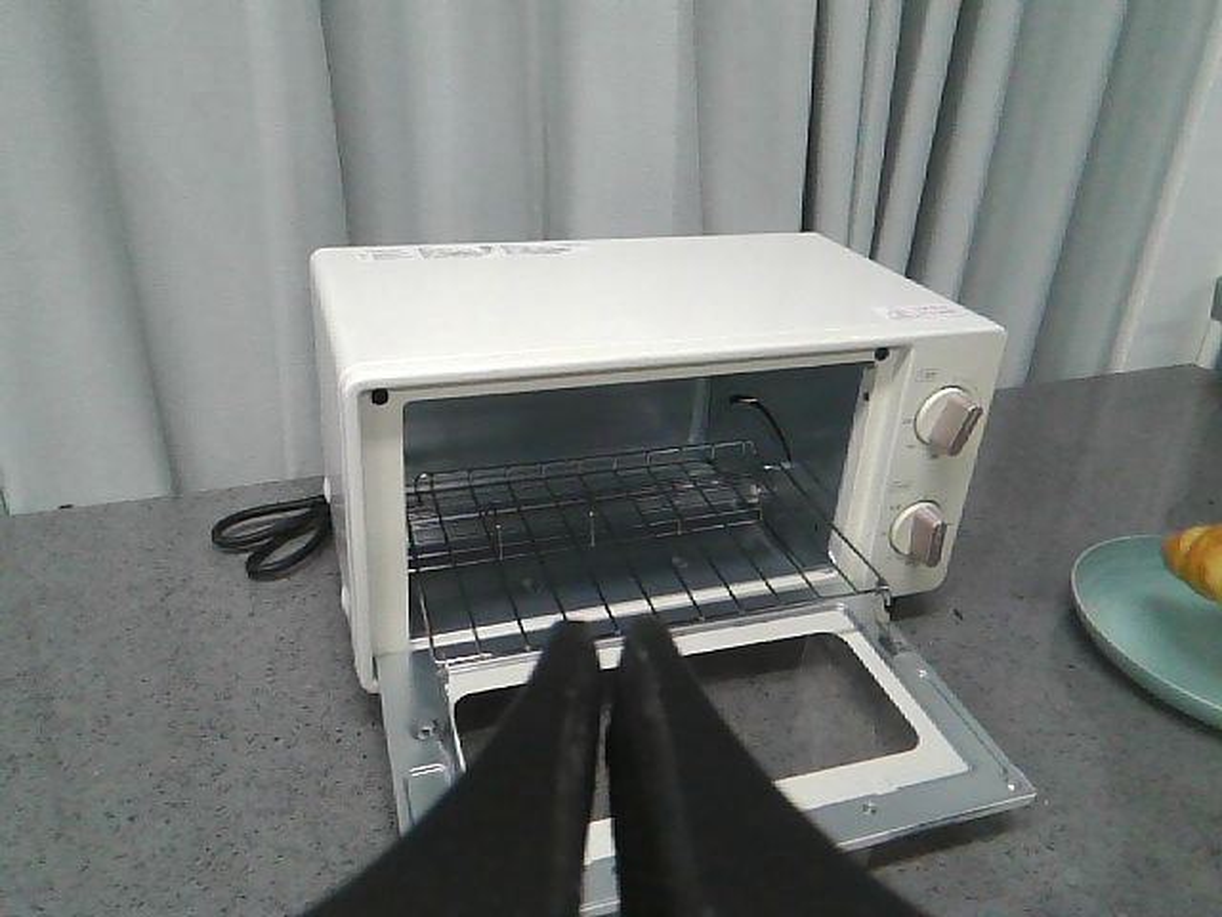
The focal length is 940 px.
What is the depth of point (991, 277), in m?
0.939
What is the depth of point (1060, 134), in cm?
89.1
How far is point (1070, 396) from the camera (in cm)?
97.4
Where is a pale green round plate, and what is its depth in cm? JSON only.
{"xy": [1156, 629], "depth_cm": 61.3}
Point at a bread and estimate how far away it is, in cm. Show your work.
Position in the image: (1190, 549)
Edges: (1192, 526), (1192, 587)
Size in pixels = 587 - 526 = 61 px
Real size ≈ 3.5 cm
Distance from the camera = focal length × real size / size in pixels = 940 × 3.5 / 61 = 53.9 cm
